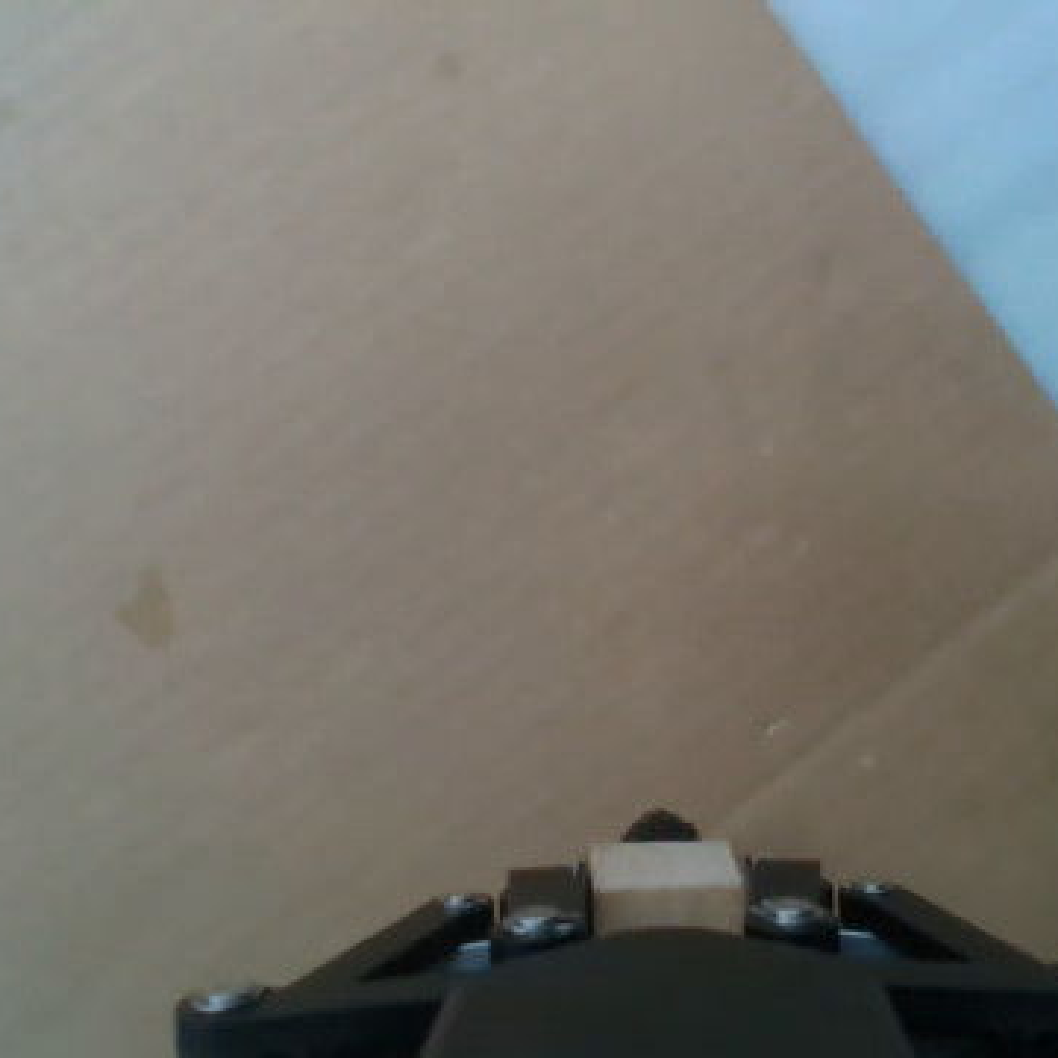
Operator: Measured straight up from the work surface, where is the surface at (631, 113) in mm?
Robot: 0 millimeters
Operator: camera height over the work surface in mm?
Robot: 294 millimeters
